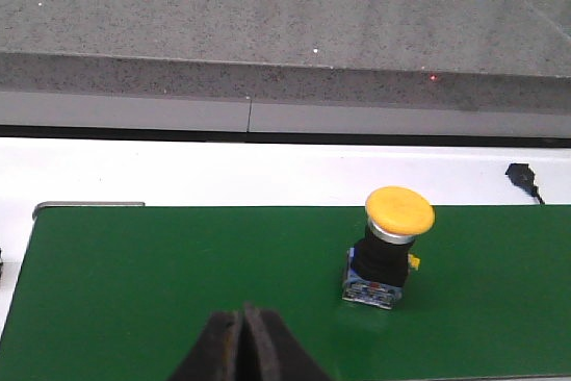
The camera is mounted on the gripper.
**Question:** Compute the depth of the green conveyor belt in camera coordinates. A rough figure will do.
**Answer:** ~33cm

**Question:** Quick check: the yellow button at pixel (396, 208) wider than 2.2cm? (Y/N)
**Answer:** Y

